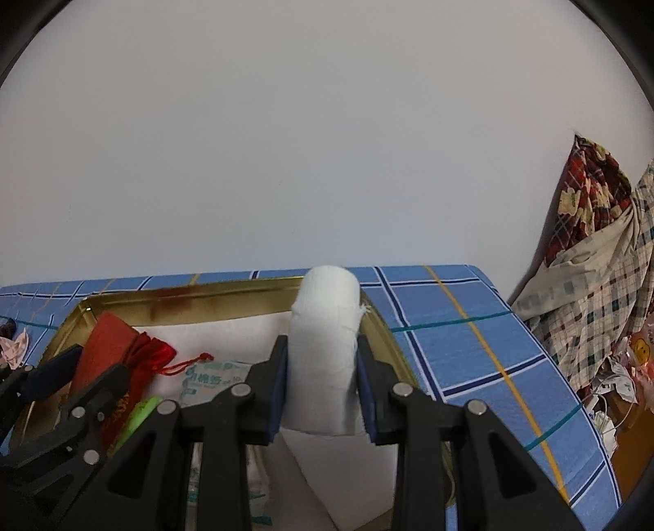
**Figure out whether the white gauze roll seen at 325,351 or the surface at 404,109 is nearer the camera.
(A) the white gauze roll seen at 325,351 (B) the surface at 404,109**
(A) the white gauze roll seen at 325,351

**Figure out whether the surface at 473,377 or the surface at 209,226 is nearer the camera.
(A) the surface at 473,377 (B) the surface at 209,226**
(A) the surface at 473,377

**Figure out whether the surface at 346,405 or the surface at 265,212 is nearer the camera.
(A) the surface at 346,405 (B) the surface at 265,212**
(A) the surface at 346,405

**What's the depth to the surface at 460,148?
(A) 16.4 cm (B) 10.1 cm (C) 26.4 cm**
(C) 26.4 cm

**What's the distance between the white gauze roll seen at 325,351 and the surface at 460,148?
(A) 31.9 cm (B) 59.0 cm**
(A) 31.9 cm

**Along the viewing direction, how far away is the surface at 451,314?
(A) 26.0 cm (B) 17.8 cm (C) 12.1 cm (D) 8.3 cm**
(A) 26.0 cm

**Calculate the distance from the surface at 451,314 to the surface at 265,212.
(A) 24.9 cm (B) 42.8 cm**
(A) 24.9 cm

